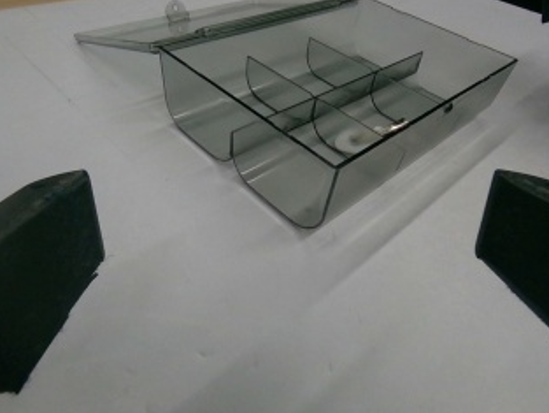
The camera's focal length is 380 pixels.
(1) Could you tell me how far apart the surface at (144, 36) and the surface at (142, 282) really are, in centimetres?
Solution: 22.4cm
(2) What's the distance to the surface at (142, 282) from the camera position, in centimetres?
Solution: 14.8cm
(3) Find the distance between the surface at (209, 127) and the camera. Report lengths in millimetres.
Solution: 192mm
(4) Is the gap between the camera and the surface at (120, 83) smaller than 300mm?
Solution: yes
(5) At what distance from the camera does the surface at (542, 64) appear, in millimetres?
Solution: 359mm
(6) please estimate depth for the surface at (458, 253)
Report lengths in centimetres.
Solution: 18.0cm
